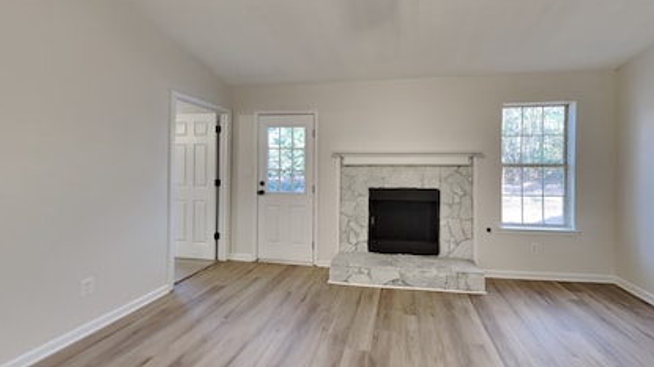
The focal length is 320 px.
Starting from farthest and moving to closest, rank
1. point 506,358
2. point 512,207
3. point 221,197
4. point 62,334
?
1. point 221,197
2. point 512,207
3. point 62,334
4. point 506,358

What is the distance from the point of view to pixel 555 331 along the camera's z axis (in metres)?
2.37

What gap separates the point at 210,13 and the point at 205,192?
2270 mm

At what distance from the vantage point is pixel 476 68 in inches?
135

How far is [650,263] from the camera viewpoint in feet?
9.03

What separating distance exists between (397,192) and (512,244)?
57.9 inches

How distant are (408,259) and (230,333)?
2006 millimetres

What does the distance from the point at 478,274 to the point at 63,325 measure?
3443mm

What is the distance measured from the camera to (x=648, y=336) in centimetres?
221

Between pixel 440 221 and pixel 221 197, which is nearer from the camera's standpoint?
pixel 440 221

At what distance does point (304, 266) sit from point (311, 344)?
1.83 meters

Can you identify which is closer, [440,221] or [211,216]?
[440,221]

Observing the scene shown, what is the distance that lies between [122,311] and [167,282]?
0.51 meters

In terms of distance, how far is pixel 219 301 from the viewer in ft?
10.6

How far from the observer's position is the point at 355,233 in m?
4.08

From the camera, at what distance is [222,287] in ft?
11.7

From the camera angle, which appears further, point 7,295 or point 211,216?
point 211,216

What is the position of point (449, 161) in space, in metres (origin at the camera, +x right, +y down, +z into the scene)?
(1.51, -0.27, 3.68)

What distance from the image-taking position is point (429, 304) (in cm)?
298

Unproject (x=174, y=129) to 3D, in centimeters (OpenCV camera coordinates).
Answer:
(-148, -55, 348)

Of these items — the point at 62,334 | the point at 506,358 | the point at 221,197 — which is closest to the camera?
the point at 506,358

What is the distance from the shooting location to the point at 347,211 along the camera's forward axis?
4107mm

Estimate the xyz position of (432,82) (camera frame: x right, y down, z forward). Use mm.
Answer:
(1321, -1233, 3734)
